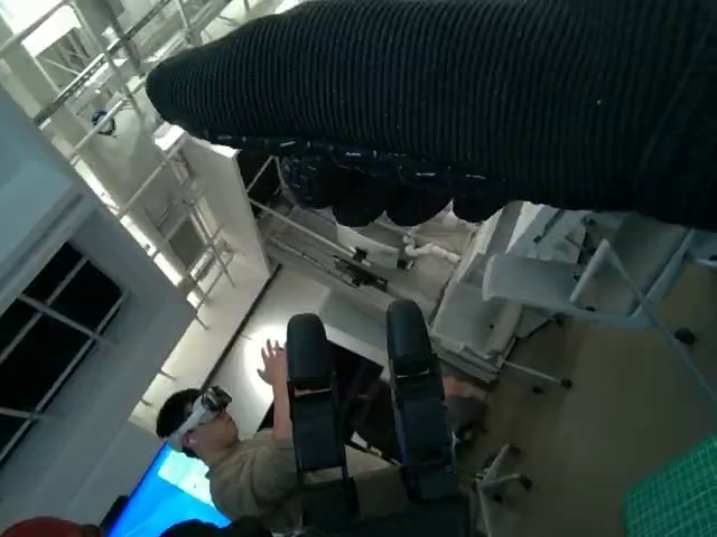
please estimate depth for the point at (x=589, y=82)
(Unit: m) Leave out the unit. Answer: 0.063
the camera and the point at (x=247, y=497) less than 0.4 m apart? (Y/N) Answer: N
